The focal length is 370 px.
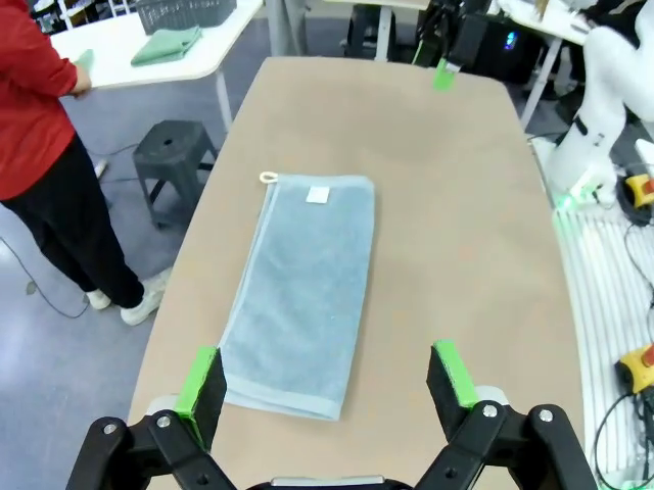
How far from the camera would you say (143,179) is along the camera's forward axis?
4.538ft

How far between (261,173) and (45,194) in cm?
61.2

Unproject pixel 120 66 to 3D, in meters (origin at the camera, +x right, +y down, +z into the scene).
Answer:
(-0.602, -0.546, 0.879)

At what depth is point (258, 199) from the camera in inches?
22.89

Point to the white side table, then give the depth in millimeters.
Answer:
[132, 51], 932 millimeters

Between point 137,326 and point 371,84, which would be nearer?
point 371,84

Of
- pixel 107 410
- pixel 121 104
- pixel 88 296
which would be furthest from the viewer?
pixel 121 104

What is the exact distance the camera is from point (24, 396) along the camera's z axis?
1.17 meters

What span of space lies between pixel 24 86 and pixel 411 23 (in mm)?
2981

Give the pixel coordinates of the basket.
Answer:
[184,13]

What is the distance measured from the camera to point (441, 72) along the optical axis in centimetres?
39.7

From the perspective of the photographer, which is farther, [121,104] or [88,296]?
[121,104]

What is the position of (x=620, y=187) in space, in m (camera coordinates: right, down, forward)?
(0.809, -0.178, 0.771)

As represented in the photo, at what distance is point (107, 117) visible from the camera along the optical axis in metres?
2.15

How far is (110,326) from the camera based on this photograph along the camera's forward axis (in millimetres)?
1382

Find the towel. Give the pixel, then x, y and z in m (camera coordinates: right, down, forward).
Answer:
(301, 292), at (-0.030, 0.054, 0.492)

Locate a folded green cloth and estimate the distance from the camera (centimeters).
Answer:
(170, 43), 84.6 centimeters

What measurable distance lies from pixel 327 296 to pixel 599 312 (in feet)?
1.92

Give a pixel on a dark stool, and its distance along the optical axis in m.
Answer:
[174, 153], 1.301 m

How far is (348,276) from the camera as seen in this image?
0.50 metres

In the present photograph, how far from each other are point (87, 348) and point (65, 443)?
432mm

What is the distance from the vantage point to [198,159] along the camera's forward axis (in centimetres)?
139.4
